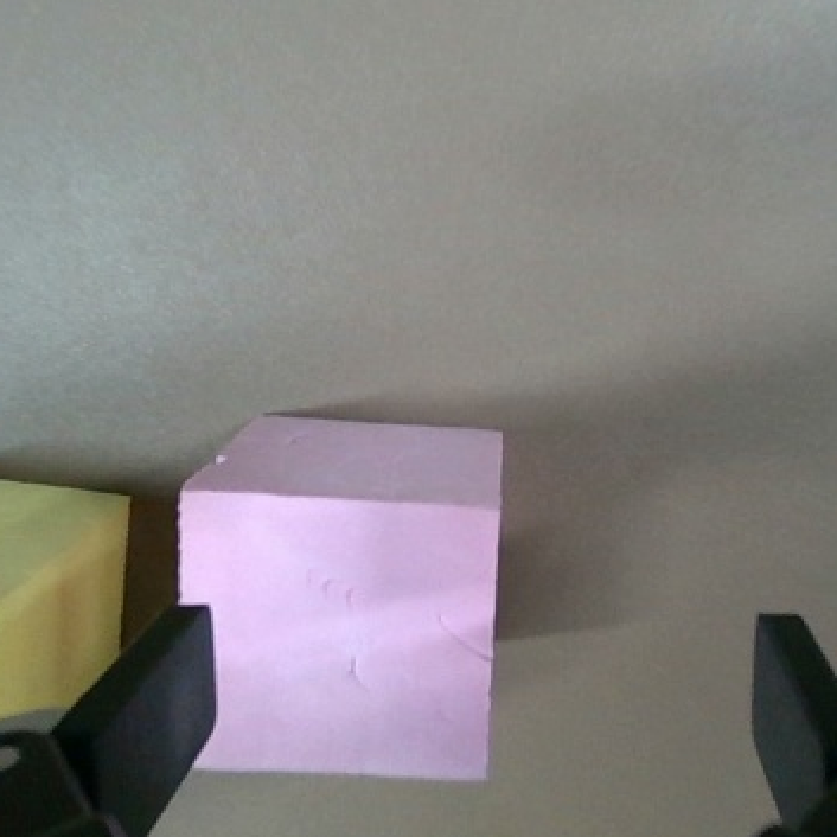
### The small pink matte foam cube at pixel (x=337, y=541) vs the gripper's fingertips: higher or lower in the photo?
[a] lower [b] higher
[b] higher

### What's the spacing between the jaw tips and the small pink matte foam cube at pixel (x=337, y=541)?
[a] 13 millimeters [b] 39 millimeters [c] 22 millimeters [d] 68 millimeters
[b] 39 millimeters

